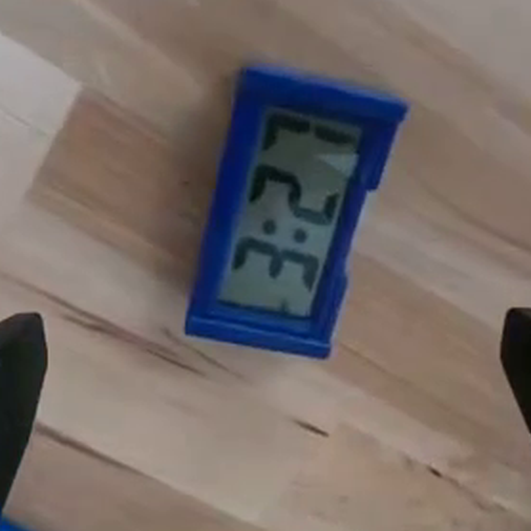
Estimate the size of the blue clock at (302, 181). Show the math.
Real size ≈ 6.7 cm
Edge pixels: (266, 348), (325, 80)
Size in the image = sqrt((325 - 266)^2 + (348 - 80)^2) = 274 px
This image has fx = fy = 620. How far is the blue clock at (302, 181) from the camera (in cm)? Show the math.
Depth = focal length * real size / size in the image = 620 * 6.7 / 274 = 15.2 cm
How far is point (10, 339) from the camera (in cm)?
9.1
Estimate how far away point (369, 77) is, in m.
0.142
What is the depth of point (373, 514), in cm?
18.8
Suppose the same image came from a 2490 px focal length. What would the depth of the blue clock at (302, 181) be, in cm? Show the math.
Depth = focal length * real size / size in the image = 2490 * 6.7 / 274 = 60.9 cm
